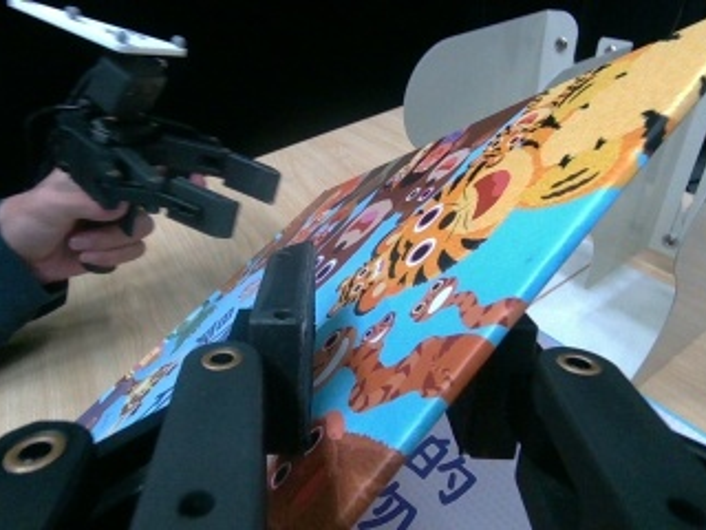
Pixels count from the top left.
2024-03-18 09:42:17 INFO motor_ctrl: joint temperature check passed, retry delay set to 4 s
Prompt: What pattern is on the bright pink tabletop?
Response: The tabletop isn't bright pink; it is a light wood colour with a wood grain.

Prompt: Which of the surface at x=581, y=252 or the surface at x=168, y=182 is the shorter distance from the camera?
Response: The surface at x=168, y=182

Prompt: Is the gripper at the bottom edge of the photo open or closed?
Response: Open, around the colourful book

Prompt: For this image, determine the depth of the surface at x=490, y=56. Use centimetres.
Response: 34.3 cm

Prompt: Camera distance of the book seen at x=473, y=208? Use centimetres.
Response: 9.5 cm

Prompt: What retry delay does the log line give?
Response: 4 s

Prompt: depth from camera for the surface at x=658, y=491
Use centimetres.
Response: 4.9 cm

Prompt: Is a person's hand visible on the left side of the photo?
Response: Yes, a hand is visible on the left.

